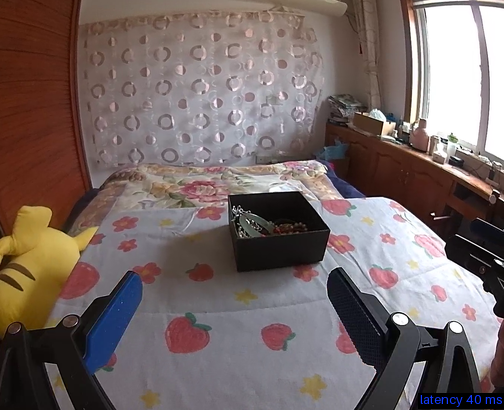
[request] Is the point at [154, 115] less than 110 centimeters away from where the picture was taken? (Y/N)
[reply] N
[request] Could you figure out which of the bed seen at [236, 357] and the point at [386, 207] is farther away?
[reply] the point at [386, 207]
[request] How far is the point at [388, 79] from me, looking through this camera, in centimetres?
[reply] about 168 centimeters
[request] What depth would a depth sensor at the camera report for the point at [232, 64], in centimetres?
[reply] about 179 centimeters
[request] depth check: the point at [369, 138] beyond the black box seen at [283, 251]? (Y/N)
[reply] Y
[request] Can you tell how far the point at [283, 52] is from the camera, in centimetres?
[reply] about 182 centimeters
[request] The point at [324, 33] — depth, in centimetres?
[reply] about 179 centimeters
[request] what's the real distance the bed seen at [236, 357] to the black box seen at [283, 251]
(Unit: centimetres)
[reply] about 15 centimeters
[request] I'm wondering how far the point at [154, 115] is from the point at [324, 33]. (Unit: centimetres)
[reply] about 188 centimeters
